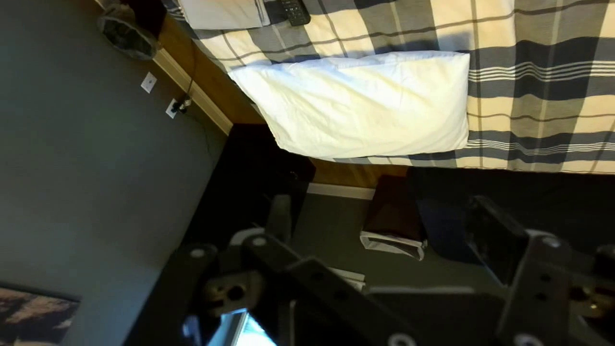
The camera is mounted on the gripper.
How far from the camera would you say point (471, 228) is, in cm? 16.0 centimetres
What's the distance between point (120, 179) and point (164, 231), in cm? 47.7 centimetres
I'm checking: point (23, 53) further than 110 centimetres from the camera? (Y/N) Y
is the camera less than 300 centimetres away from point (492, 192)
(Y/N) Y
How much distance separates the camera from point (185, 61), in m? 2.323 metres
